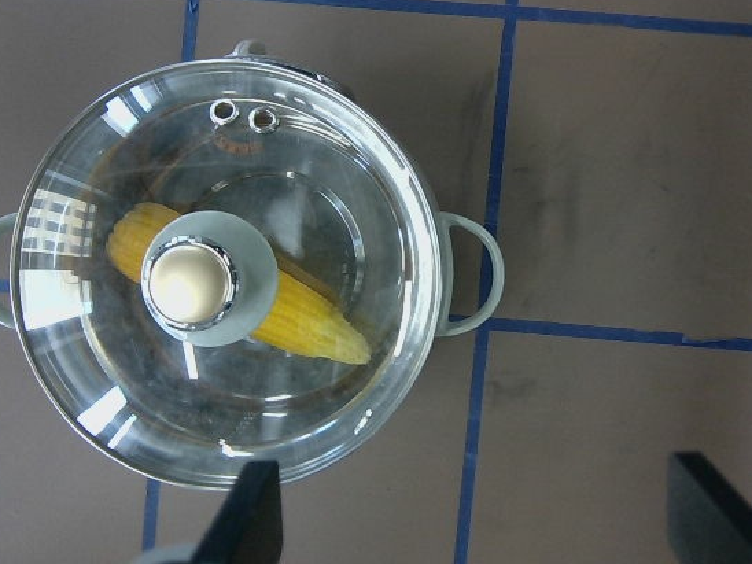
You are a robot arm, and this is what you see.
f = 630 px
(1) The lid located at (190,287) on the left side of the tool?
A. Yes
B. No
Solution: A. Yes
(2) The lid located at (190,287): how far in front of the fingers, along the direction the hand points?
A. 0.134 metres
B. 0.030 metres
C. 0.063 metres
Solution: A. 0.134 metres
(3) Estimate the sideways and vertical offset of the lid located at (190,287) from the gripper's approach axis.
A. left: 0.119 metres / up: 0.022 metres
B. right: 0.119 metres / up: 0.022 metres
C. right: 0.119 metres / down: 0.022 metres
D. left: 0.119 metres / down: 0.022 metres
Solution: A. left: 0.119 metres / up: 0.022 metres
